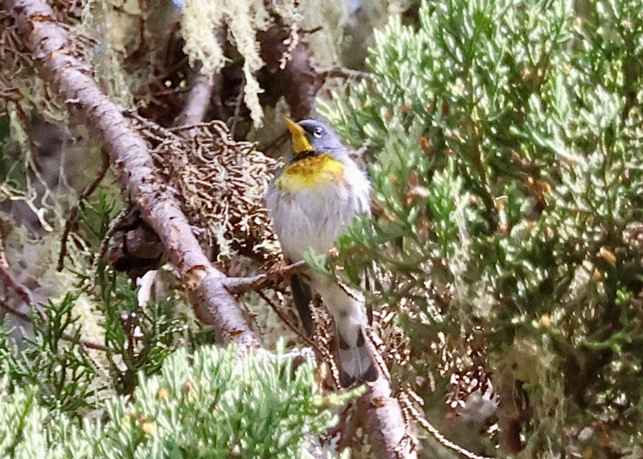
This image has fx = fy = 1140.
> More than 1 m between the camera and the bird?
no
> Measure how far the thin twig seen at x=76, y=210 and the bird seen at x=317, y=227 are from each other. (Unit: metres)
0.093 m
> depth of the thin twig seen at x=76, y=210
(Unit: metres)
0.437 m
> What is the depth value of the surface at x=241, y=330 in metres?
0.355 m
